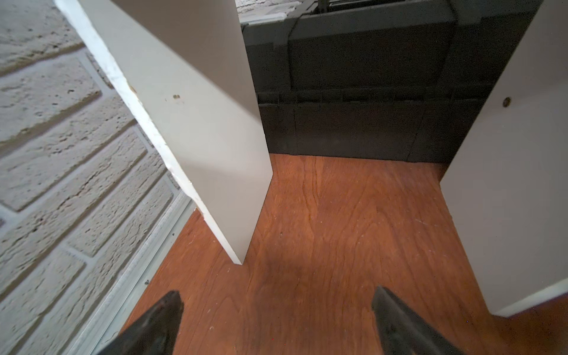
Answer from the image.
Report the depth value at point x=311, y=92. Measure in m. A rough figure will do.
0.26 m.
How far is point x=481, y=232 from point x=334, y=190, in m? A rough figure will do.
Roughly 0.16 m in a straight line.
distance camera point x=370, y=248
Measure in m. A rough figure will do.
Approximately 0.23 m.
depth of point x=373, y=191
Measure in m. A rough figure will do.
It's roughly 0.28 m from the lens.
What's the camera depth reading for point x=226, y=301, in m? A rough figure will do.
About 0.22 m from the camera.
